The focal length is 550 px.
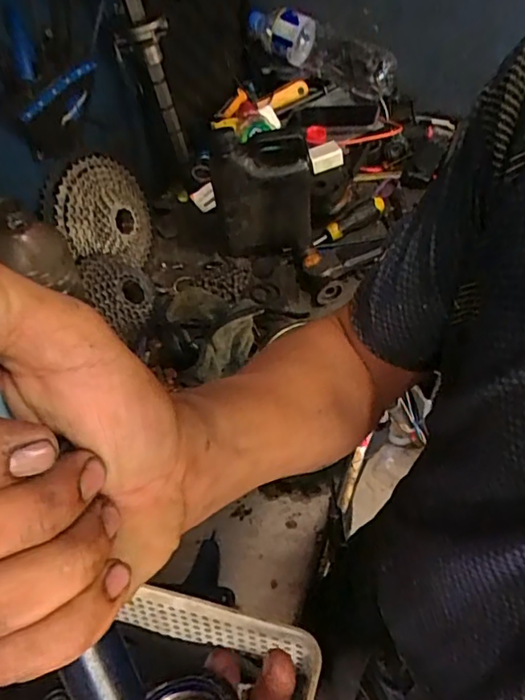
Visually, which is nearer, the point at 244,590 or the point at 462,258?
the point at 462,258

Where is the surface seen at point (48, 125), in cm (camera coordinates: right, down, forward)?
(-23.6, -24.8, 62.3)

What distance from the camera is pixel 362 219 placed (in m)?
0.851

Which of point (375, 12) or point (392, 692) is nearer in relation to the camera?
point (392, 692)

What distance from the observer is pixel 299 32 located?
0.947 metres

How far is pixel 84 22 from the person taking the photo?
0.664 metres

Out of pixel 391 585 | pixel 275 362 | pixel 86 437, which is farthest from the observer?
pixel 391 585

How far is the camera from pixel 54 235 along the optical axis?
51.5cm

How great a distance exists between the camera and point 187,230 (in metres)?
0.860

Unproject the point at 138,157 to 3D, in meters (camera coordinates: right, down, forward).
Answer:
(-0.178, -0.278, 0.805)

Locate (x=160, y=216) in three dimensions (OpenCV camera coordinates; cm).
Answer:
(-16.0, -21.0, 87.4)

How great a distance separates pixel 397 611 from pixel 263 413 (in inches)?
7.33

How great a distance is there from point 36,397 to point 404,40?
929 mm

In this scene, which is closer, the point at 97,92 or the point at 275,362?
the point at 275,362

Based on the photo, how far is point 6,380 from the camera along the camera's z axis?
0.564 ft

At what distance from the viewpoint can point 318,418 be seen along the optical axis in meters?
0.321

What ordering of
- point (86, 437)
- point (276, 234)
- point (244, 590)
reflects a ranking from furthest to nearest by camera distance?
point (276, 234) > point (244, 590) > point (86, 437)

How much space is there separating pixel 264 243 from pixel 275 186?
0.100 metres

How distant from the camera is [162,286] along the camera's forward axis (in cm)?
80.0

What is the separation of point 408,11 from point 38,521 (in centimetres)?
97.2

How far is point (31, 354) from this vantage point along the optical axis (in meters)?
0.168

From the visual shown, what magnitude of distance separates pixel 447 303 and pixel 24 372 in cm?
22.5

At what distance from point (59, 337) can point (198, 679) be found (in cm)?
13.4
